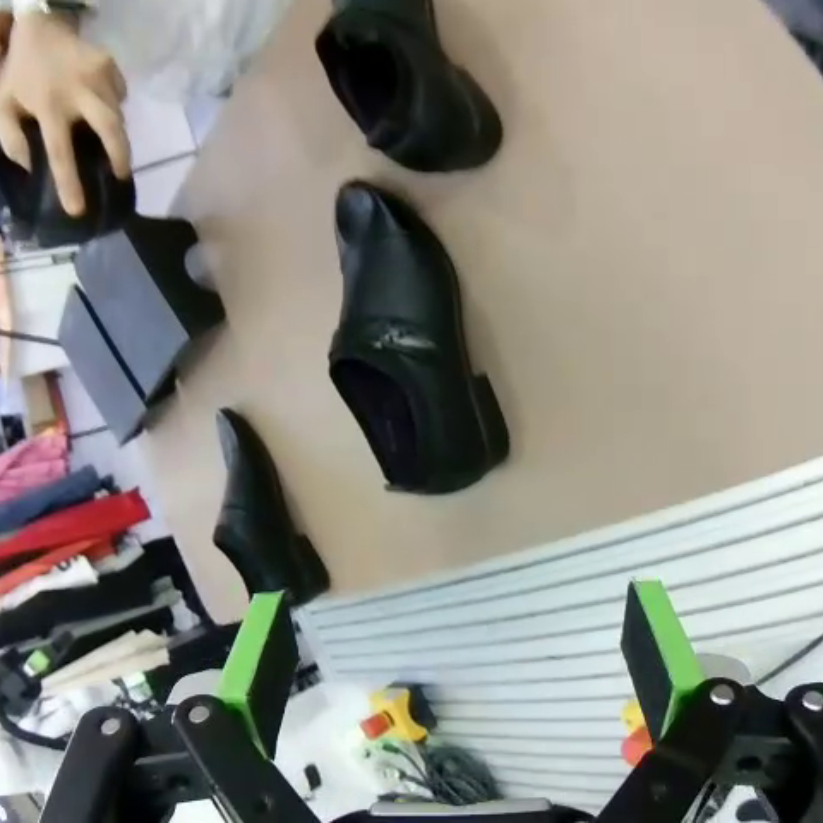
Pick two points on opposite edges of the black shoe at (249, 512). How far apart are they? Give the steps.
Real size: about 9.4 cm
Edge pixels: (215, 530), (283, 496)
Size in pixels = sqrt((283 - 215)^2 + (530 - 496)^2) = 76 px
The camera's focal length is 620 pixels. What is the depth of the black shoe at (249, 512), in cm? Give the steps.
Distance from the camera = focal length * real size / size in pixels = 620 * 9.4 / 76 = 76.7 cm
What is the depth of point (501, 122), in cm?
41.0
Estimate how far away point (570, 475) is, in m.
0.452
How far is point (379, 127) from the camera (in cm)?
37.2
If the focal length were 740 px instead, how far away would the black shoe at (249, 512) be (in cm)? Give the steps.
Distance from the camera = focal length * real size / size in pixels = 740 * 9.4 / 76 = 91.5 cm
